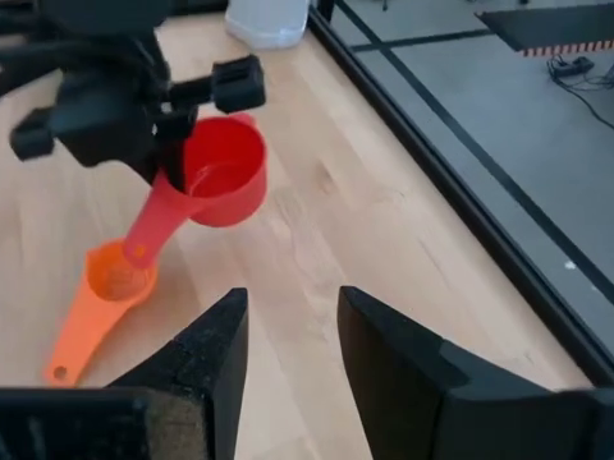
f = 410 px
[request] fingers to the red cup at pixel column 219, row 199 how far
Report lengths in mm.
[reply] 197 mm.
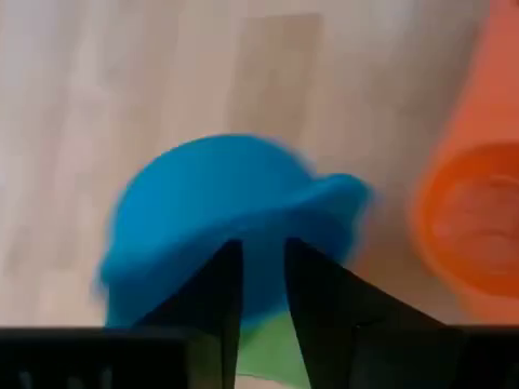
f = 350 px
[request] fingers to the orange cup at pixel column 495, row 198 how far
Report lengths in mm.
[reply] 102 mm.
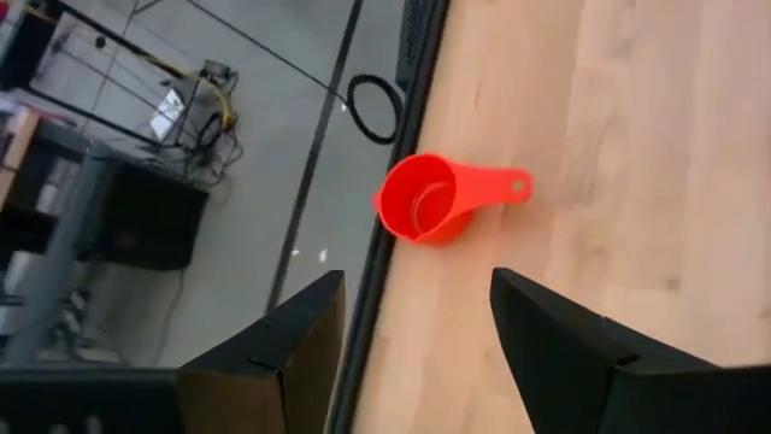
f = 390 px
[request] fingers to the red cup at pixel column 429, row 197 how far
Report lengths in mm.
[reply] 311 mm.
